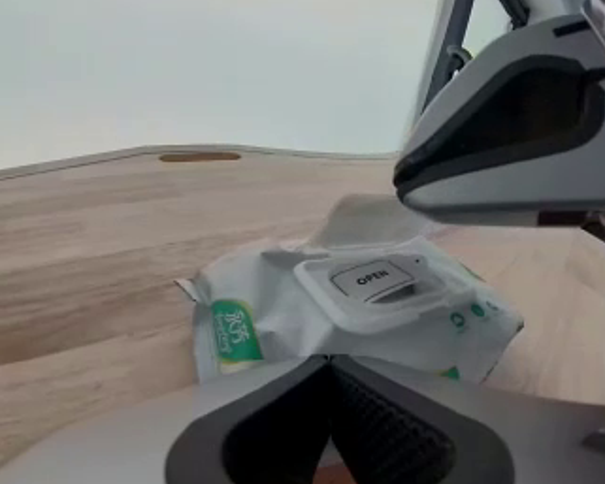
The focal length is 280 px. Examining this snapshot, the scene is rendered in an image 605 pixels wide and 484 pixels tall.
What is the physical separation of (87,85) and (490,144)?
75.7 centimetres

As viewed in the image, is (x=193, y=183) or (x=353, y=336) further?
(x=193, y=183)

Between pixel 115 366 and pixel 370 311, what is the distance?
0.127m

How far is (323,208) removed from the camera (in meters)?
0.318

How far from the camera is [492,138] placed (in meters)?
0.108

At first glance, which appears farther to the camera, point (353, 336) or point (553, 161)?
point (353, 336)

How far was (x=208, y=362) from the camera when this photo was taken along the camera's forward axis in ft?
0.419

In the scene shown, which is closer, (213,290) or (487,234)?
(213,290)

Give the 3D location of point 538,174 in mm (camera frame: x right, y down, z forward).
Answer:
(82, -23, 78)

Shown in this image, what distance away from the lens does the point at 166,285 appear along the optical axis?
17.6 cm

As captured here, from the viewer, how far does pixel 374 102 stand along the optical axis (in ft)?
3.374

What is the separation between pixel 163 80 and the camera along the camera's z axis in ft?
1.957

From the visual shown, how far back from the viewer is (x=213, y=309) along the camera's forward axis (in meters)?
0.127

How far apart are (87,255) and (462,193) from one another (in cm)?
23.2

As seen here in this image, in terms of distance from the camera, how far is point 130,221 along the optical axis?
226 millimetres

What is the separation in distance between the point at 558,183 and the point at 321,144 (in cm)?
98.5

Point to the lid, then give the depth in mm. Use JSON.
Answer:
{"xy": [374, 283], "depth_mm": 143}

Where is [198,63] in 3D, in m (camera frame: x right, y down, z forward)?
(-0.267, -0.444, 0.620)
